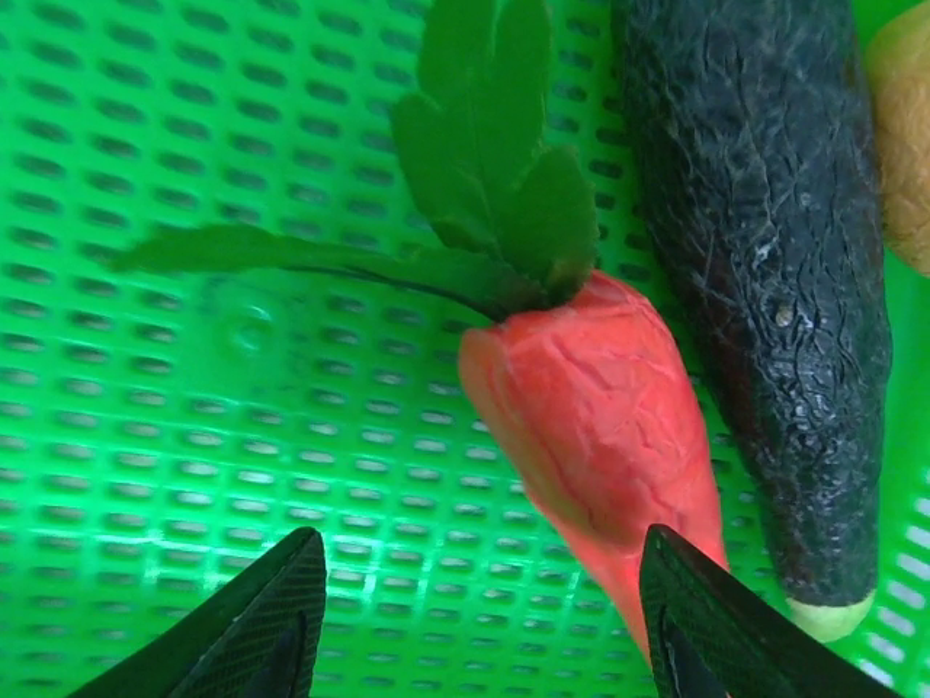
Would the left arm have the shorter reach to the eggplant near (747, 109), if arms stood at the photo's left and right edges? no
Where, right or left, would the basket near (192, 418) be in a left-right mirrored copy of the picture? right
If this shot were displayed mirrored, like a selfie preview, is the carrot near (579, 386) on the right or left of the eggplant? right
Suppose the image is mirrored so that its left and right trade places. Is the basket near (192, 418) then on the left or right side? right
